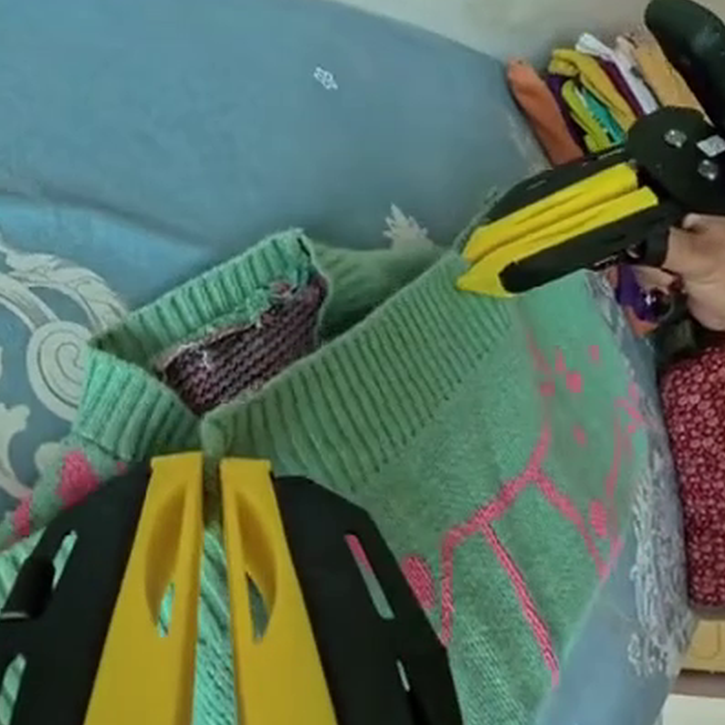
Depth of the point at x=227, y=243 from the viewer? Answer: Depth: 42.4cm.
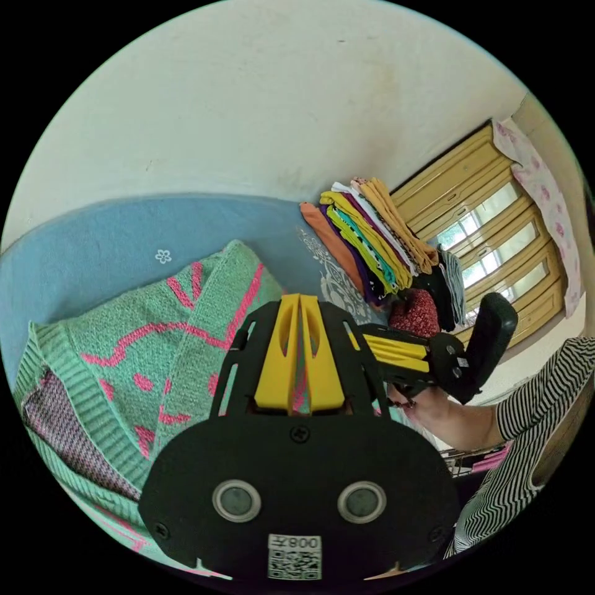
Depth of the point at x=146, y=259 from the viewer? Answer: Depth: 22.1cm.
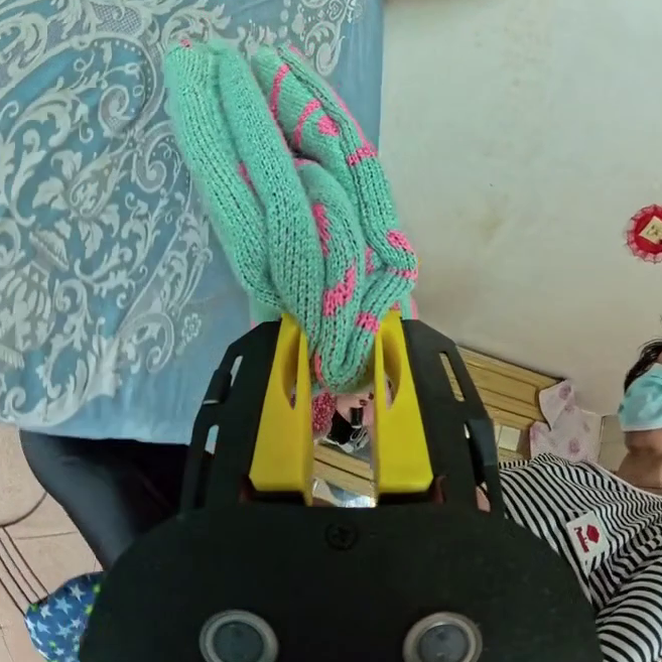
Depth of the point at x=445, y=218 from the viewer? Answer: Depth: 137.0cm.
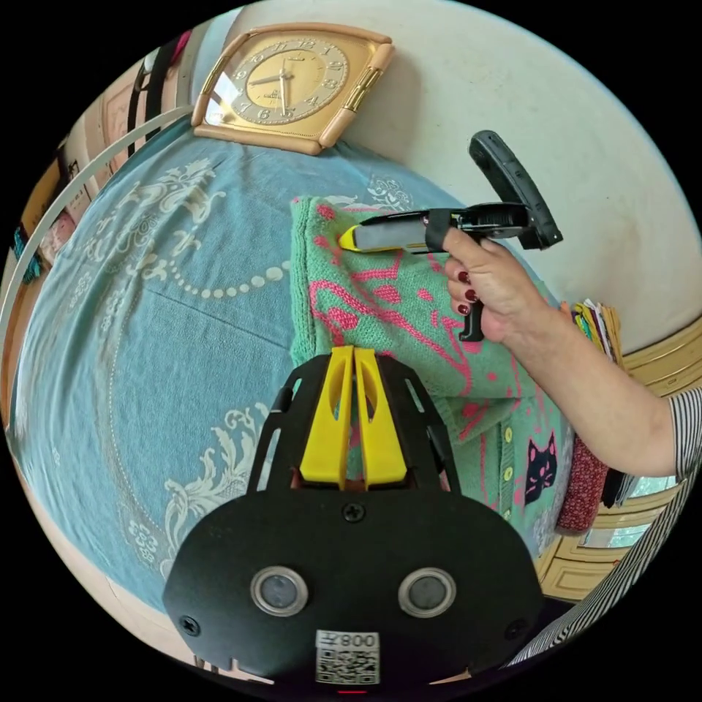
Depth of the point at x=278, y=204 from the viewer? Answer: Depth: 32.1cm.
